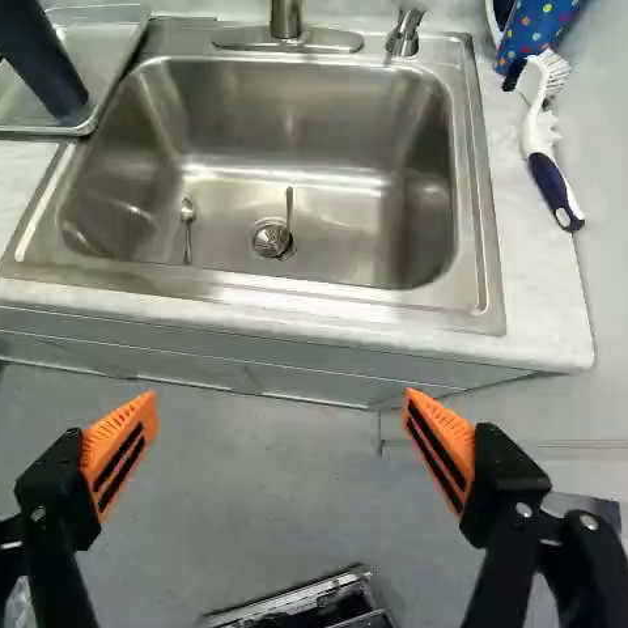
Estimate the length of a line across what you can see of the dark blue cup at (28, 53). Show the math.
Physical size ≈ 7.7 cm
Edges: (11, 67), (54, 33)
Apparent size = √((54 − 11)² + (67 − 33)²) = 55 px
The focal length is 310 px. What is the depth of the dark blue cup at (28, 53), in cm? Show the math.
Depth = focal length × physical size / apparent size = 310 × 7.7 / 55 = 43.4 cm
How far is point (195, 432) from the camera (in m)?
1.181
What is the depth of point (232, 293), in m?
0.385
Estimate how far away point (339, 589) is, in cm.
98.5
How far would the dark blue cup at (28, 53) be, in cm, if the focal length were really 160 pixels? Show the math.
Depth = focal length × physical size / apparent size = 160 × 7.7 / 55 = 22.4 cm
